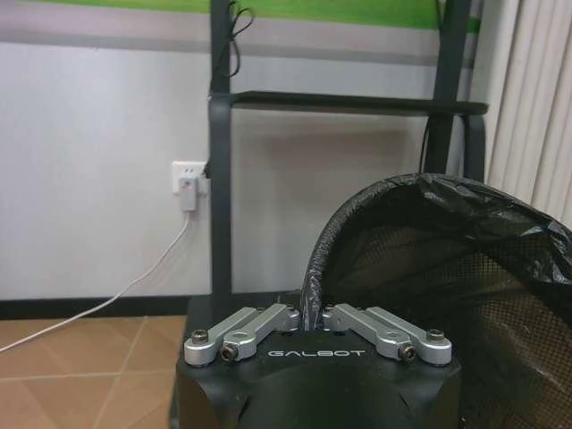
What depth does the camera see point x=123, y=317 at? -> I'd say 98.3cm.
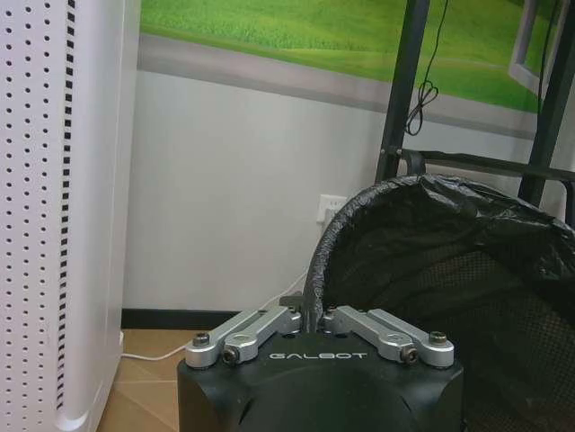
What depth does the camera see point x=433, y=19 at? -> I'd say 101.0cm.
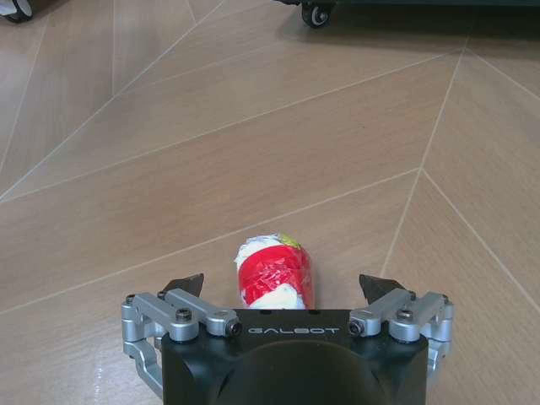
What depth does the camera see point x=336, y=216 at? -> I'd say 27.6cm.
